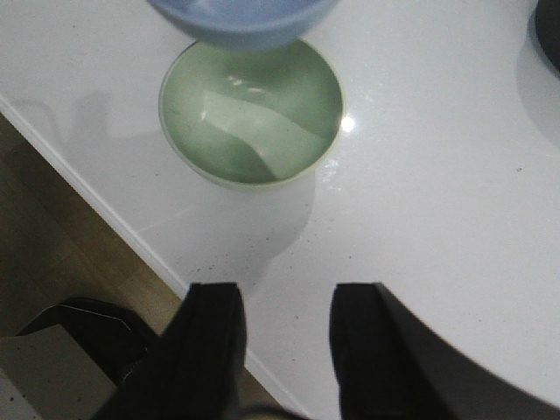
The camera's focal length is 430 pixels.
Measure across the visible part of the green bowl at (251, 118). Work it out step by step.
Physical size ≈ 12.6 cm
Opposite edges: (160, 116), (341, 112)
Size in the image = √((341 - 160)² + (116 - 112)²) = 181 px
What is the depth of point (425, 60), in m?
0.405
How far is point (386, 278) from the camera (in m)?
0.329
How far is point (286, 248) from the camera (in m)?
0.333
